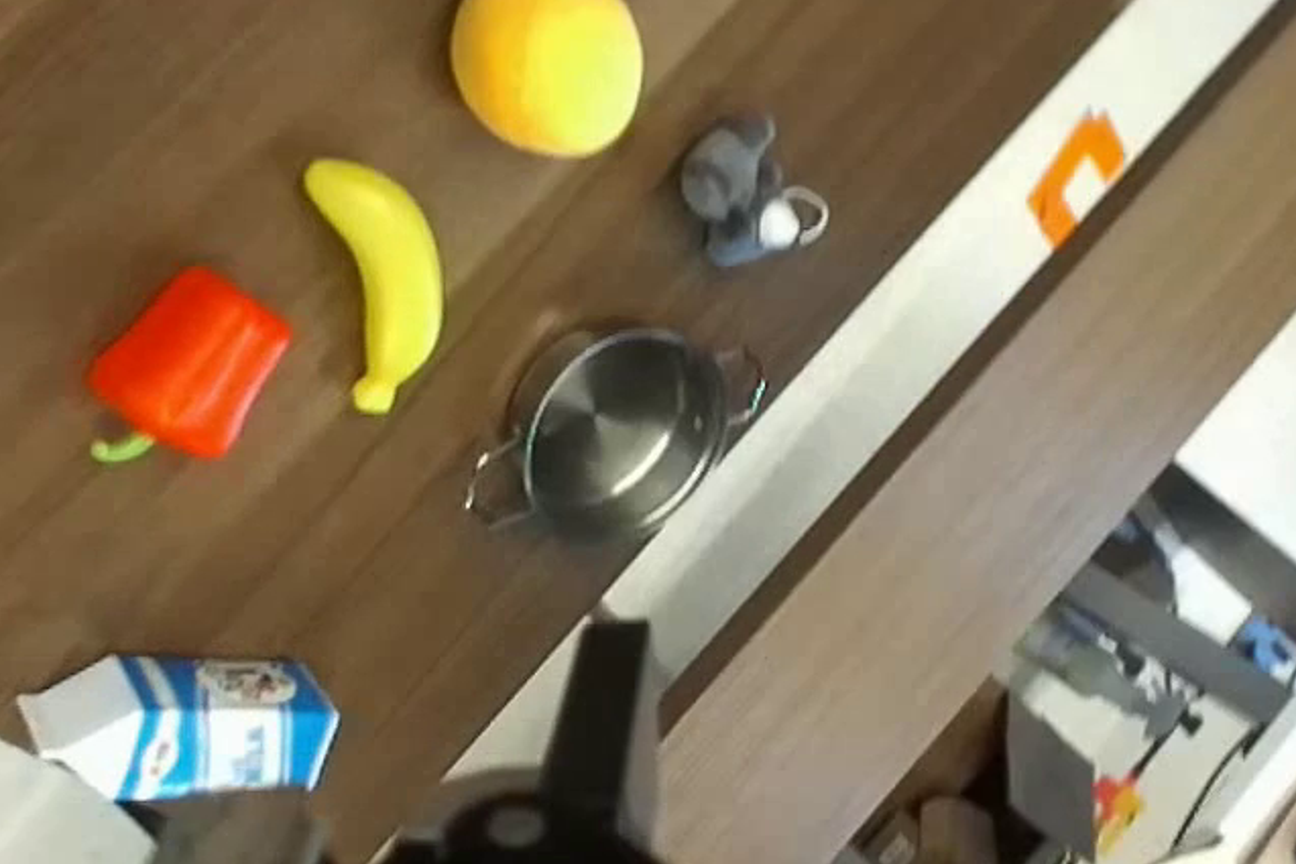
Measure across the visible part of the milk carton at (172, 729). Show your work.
Real size: about 11.1 cm
Endpoints: (29, 729), (336, 729)
Apparent size = 336 - 29 = 307 px
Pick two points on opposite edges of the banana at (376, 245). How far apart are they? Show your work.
Real size: about 8.1 cm
Endpoints: (358, 163), (408, 381)
Apparent size = sqrt((408 - 358)^2 + (381 - 163)^2) = 224 px
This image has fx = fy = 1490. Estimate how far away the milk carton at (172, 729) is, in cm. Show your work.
Distance from the camera = focal length * real size / apparent size = 1490 * 11.1 / 307 = 53.9 cm
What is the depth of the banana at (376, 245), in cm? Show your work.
Distance from the camera = focal length * real size / apparent size = 1490 * 8.1 / 224 = 53.9 cm
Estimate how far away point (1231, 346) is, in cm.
64.8
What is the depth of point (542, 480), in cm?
63.5
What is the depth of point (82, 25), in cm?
45.8
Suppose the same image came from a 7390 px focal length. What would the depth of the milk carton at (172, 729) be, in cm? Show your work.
Distance from the camera = focal length * real size / apparent size = 7390 * 11.1 / 307 = 267.2 cm
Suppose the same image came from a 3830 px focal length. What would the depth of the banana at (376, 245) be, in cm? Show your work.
Distance from the camera = focal length * real size / apparent size = 3830 * 8.1 / 224 = 138.5 cm
